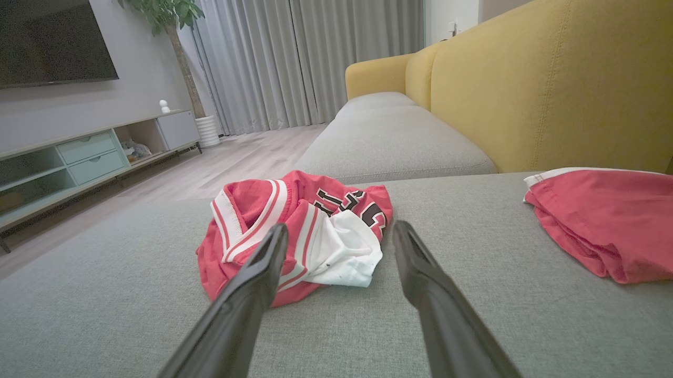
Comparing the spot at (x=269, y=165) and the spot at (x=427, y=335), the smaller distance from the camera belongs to the spot at (x=427, y=335).
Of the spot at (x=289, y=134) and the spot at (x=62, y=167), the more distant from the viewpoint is the spot at (x=289, y=134).
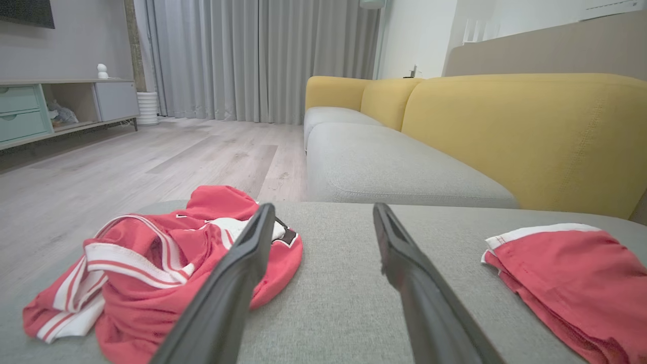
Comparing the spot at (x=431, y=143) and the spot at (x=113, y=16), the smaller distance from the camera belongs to the spot at (x=431, y=143).
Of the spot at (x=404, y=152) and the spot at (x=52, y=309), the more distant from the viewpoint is the spot at (x=404, y=152).
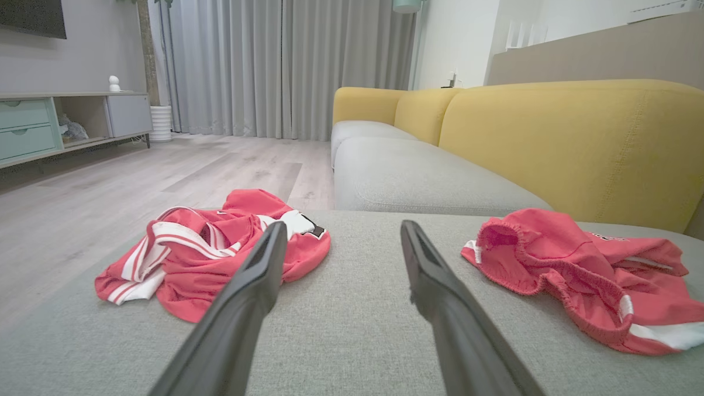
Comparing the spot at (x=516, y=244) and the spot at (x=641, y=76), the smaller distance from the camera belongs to the spot at (x=516, y=244).
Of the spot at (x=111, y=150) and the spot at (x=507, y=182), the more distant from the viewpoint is the spot at (x=111, y=150).
